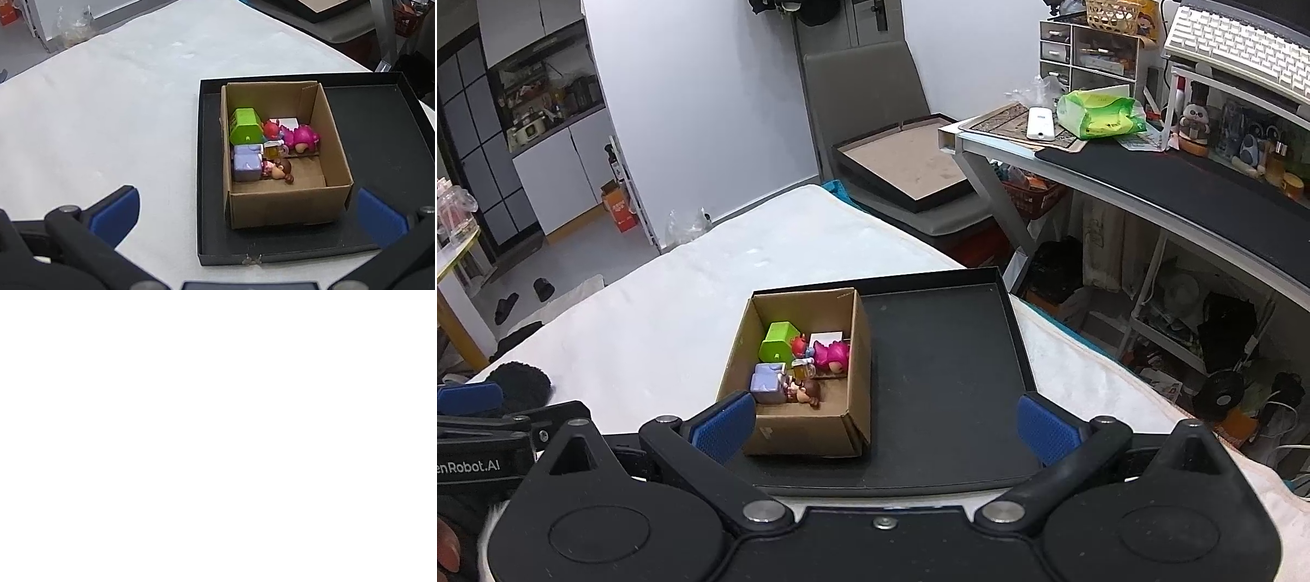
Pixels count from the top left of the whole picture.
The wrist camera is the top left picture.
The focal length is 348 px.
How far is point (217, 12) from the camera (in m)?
0.904
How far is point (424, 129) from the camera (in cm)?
58.2
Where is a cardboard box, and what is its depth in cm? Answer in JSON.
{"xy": [285, 206], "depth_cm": 41.0}
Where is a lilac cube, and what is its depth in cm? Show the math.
Pixel: (248, 164)
Edge pixels: (247, 144), (247, 181)
Size in the image = 181 - 144 = 37 px
Real size ≈ 5.2 cm
Depth = focal length * real size / size in the image = 348 * 5.2 / 37 = 48.9 cm
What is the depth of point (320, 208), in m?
0.423
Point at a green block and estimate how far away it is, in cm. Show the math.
Pixel: (245, 126)
Edge pixels: (229, 127), (261, 124)
Size in the image = sqrt((261 - 229)^2 + (127 - 124)^2) = 32 px
Real size ≈ 5.1 cm
Depth = focal length * real size / size in the image = 348 * 5.1 / 32 = 55.5 cm
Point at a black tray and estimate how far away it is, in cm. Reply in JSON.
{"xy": [392, 131], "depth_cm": 59.3}
